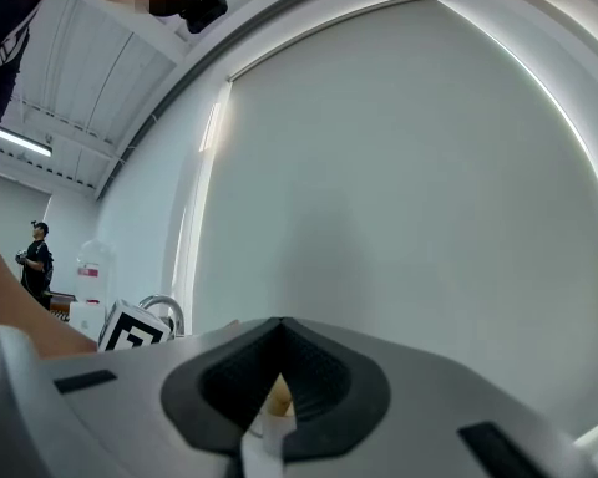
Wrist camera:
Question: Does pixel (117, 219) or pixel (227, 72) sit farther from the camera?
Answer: pixel (117, 219)

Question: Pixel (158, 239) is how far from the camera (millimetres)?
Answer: roughly 706 mm

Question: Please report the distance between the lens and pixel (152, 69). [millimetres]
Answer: roughly 1059 mm

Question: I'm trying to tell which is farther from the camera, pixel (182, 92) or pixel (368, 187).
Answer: pixel (182, 92)

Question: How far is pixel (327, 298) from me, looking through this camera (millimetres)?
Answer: roughly 510 mm

